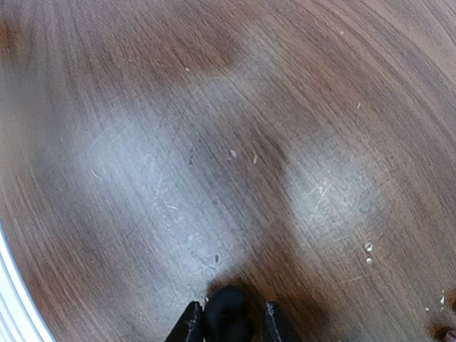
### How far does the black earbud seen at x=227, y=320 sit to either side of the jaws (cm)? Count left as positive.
0.2

